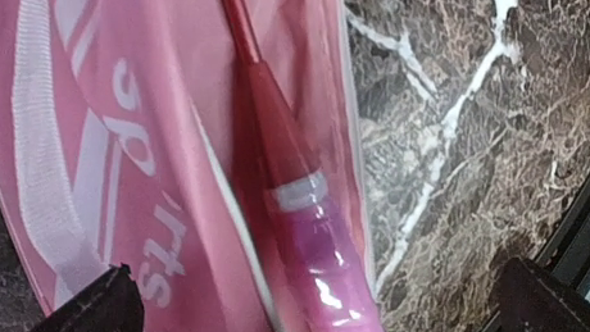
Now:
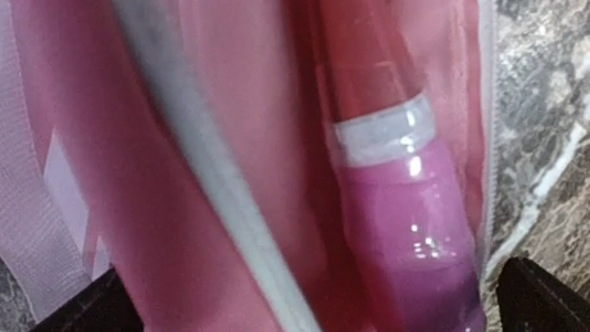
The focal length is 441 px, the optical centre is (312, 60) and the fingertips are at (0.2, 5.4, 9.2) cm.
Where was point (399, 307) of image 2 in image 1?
[318, 298]
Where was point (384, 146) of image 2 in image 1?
[299, 200]
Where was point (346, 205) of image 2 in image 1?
[280, 235]
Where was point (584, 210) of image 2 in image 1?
[441, 241]
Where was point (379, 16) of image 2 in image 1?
[293, 128]
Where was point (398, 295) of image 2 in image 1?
[316, 290]
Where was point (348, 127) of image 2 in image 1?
[278, 191]
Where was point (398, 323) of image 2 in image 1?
[318, 309]
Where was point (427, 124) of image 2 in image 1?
[323, 187]
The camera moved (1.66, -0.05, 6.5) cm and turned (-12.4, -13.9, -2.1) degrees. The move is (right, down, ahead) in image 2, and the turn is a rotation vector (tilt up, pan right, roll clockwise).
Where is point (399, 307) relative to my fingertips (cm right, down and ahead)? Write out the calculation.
Match in image 1: (318, 298)
Lens distortion: large, but it mostly cancels out here
Without the rotation = (318, 298) rotated by (12.4, 13.9, 2.1) degrees = (416, 193)
Parallax in y = 193 − 307 = -114 px
Pixels from centre = 193 − 60 = 133 px
Depth = (focal length × move down − pixels from centre × move ahead) / parallax = (441 × (-0.05) − 133 × 6.5) / (-114) = (-22.05 − 864.5) / (-114) = -886.55 / (-114) = 7.8 cm
Right of the camera ≈ 1.8 cm
Down from the camera ≈ 4.9 cm
From the fingertips = (right, down, depth) − fingertips = (1.8, 4.9, 7.8) − (0.2, 5.4, 9.2) = (1.6, -0.5, -1.4) cm
Between the fingers? yes
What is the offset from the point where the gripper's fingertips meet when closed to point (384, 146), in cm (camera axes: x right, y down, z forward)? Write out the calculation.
Match in image 1: (299, 200)
Lens distortion: too large to triangulate
Depth by eye ≈ 8.4 cm
Right of the camera = (x − centre x) × depth / focal length = (384 − 312) × 8.4 / 441 = 1.4 cm
Down from the camera = (y − centre y) × depth / focal length = (146 − 60) × 8.4 / 441 = 1.6 cm
From the fingertips = (right, down, depth) − fingertips = (1.4, 1.6, 8.4) − (0.2, 5.4, 9.2) = (1.2, -3.8, -0.8) cm
Between the fingers? no
